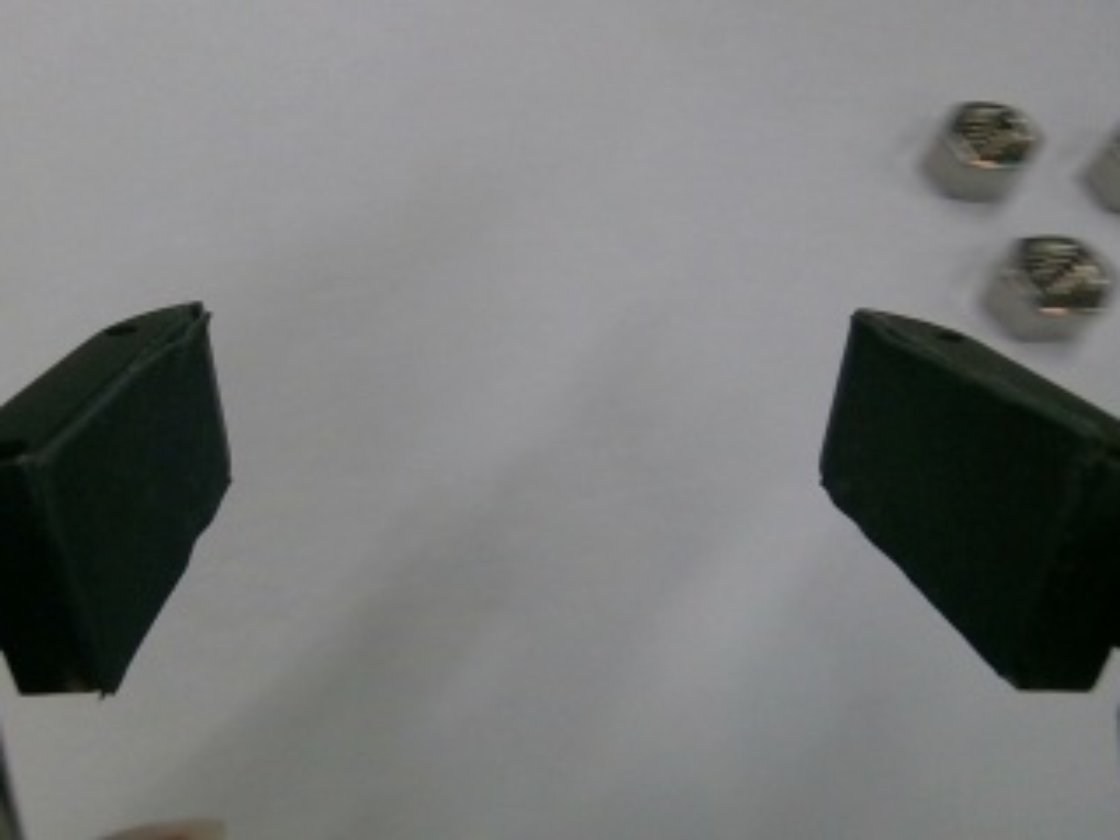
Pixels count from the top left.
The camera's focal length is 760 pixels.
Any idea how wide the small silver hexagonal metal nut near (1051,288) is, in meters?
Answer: 0.027 meters
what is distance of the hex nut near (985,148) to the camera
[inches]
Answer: 7.2 inches
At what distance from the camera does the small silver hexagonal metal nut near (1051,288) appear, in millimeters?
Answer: 169 millimeters
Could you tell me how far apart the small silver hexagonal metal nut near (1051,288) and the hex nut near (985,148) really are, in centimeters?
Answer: 4.0 centimeters
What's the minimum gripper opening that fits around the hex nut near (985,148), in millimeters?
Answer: 20 millimeters
